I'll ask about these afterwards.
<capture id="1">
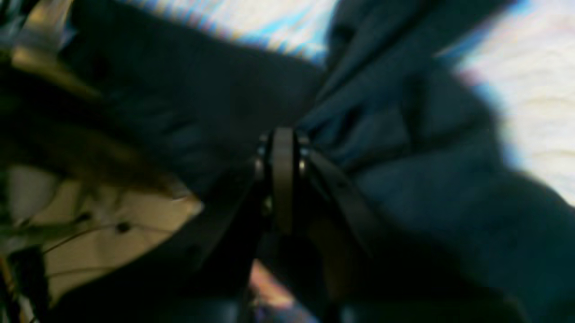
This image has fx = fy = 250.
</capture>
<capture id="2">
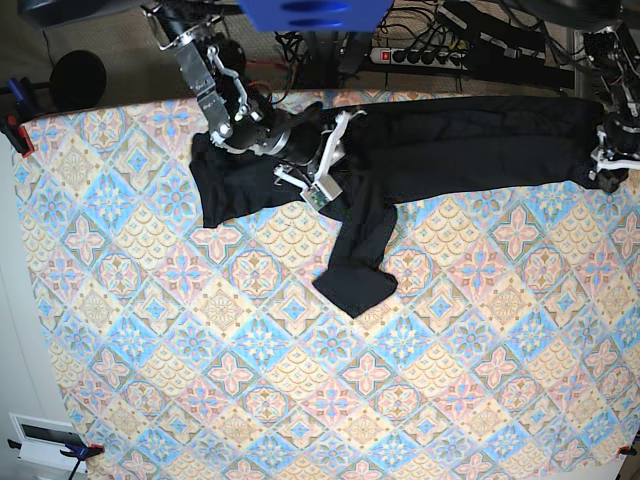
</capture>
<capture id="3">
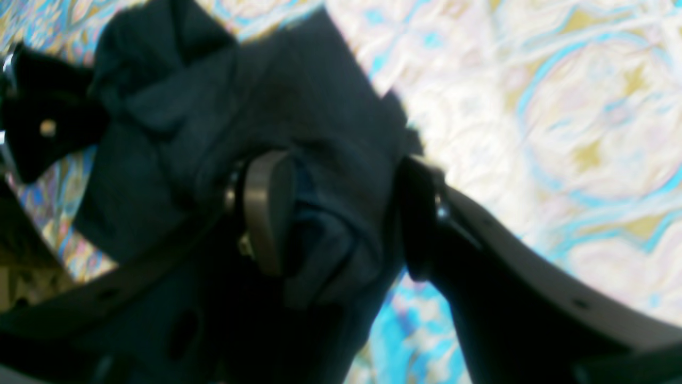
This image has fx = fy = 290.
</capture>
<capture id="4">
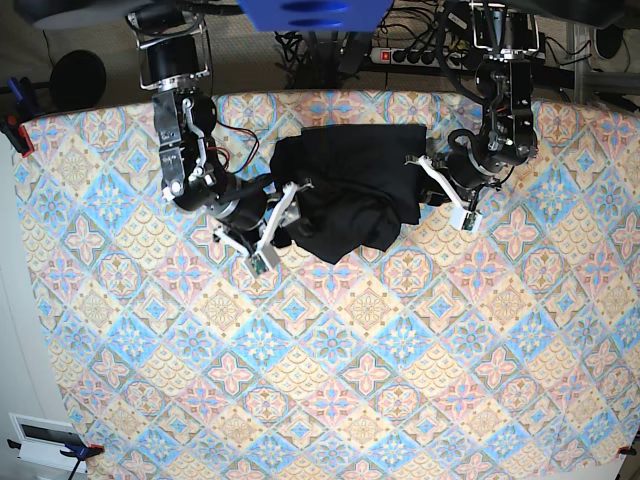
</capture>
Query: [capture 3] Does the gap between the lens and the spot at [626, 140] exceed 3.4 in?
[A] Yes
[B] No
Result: A
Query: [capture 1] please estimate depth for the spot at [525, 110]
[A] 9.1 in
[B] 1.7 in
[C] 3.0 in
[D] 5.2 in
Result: D
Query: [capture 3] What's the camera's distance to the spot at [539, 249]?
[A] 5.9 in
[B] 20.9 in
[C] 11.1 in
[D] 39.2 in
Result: A
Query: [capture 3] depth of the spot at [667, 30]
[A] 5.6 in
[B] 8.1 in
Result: A
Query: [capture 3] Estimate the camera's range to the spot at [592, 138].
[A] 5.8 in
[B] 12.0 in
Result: A
